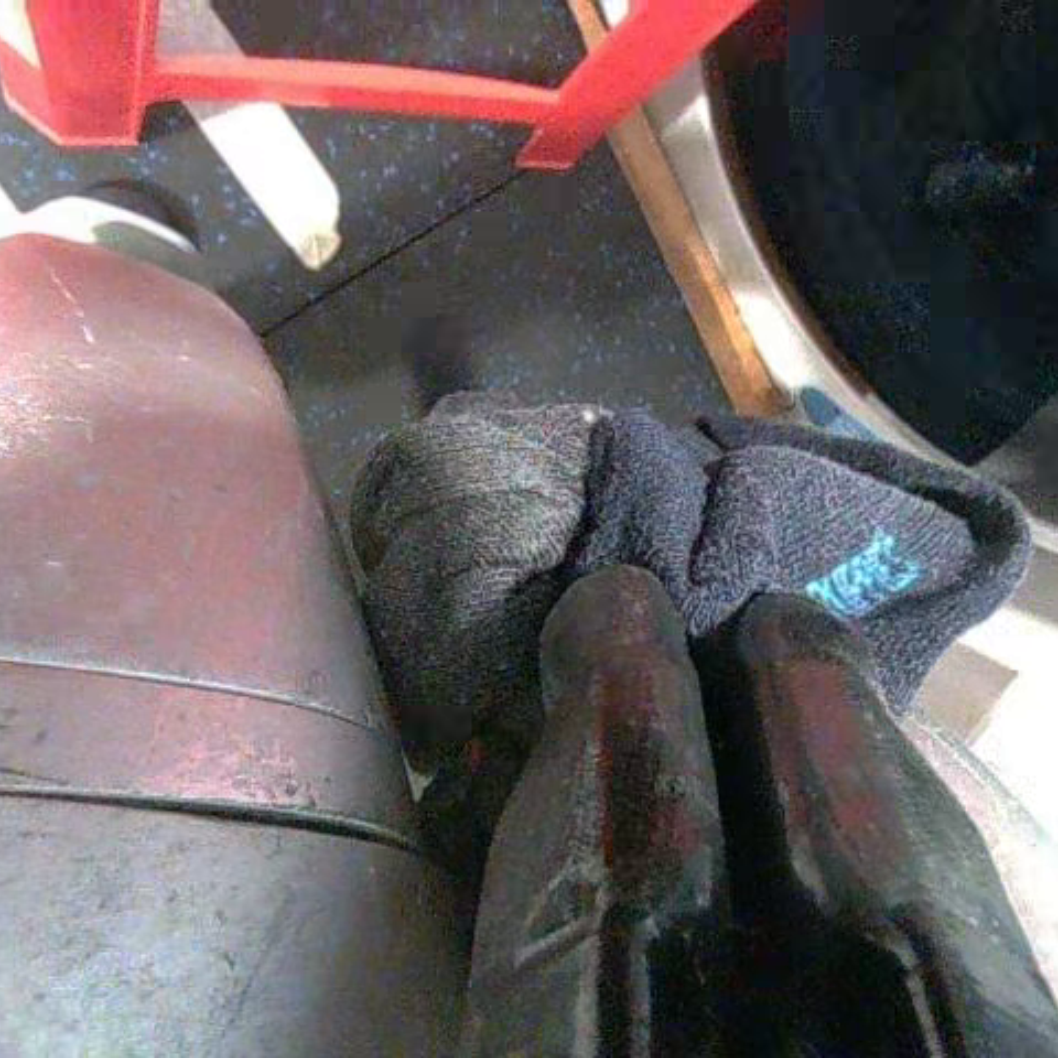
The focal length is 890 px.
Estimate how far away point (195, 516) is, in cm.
11.2
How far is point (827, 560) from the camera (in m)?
0.11
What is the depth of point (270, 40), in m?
0.53
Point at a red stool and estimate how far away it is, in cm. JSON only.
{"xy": [80, 65], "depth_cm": 38.8}
